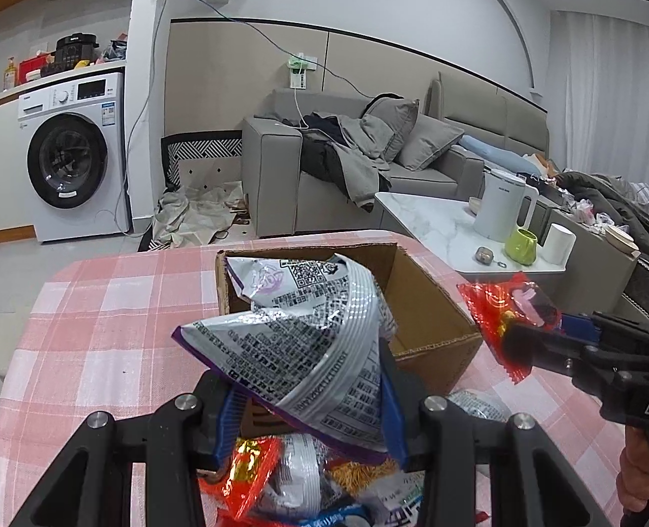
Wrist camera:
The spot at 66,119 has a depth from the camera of 1002 millimeters.
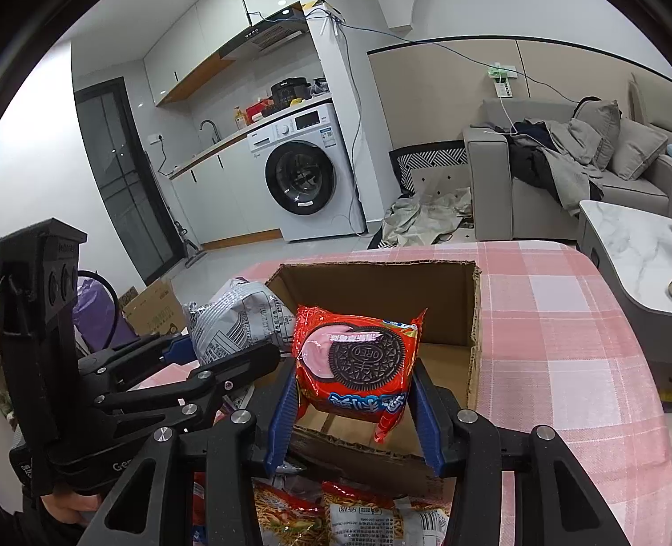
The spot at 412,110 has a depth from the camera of 1883 millimeters.
